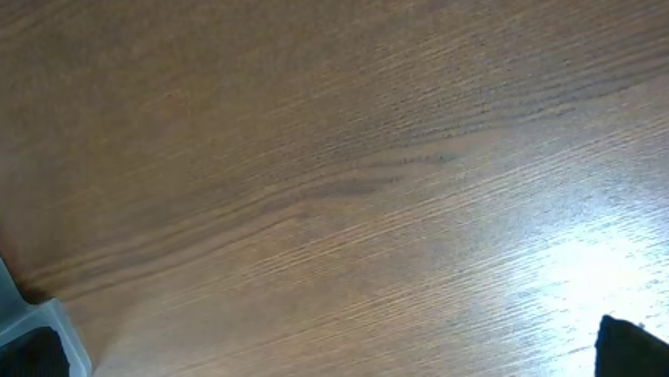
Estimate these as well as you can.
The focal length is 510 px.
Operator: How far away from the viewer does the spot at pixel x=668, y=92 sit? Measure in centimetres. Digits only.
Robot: 30.7
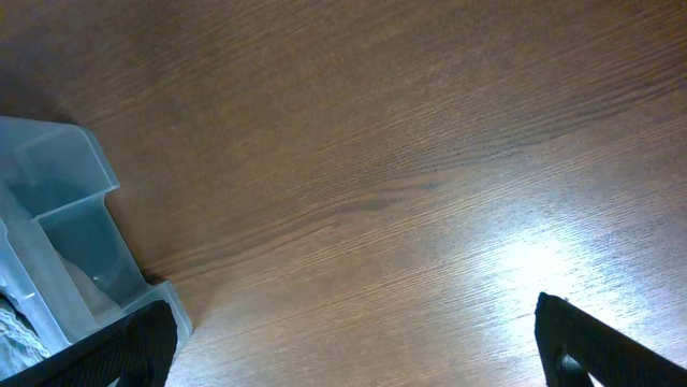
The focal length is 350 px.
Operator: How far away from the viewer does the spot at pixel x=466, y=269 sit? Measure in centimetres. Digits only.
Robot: 32.6
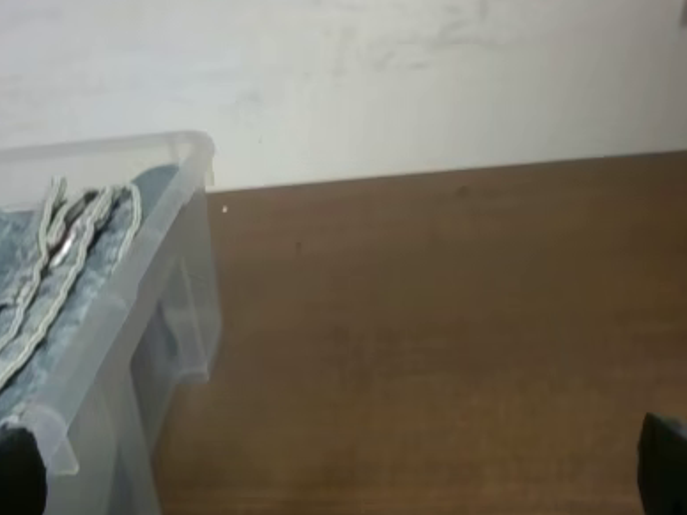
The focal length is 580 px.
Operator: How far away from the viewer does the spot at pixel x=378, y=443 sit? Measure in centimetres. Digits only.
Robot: 31.3
